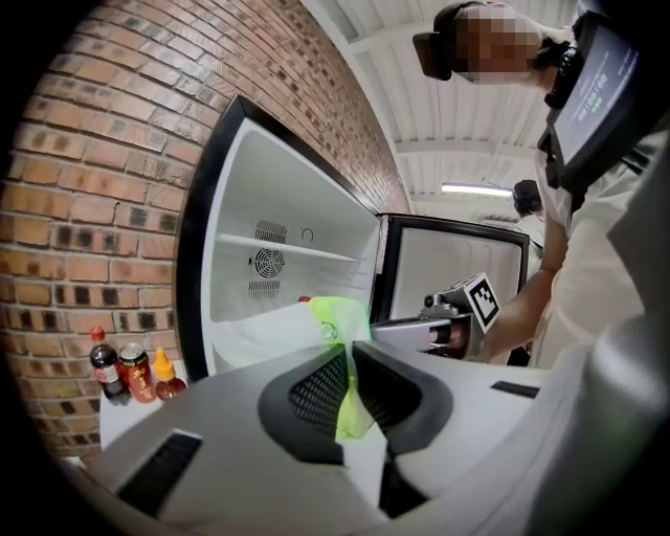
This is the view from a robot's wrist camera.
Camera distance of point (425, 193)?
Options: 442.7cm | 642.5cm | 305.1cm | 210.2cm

305.1cm

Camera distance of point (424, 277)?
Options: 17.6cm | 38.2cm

38.2cm

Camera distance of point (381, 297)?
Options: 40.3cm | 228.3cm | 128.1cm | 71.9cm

40.3cm

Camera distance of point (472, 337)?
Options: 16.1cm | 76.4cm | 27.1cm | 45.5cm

16.1cm

